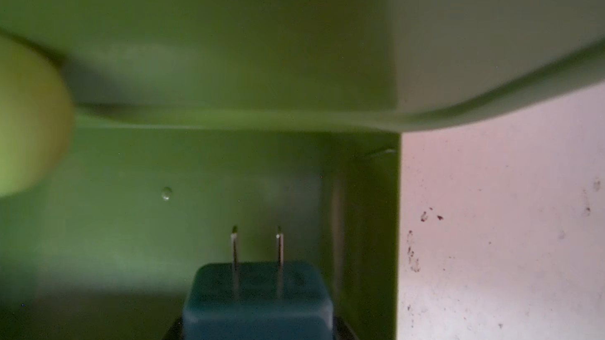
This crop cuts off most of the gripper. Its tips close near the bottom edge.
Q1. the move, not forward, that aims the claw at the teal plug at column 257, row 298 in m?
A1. 0.003 to the left; 0.026 up

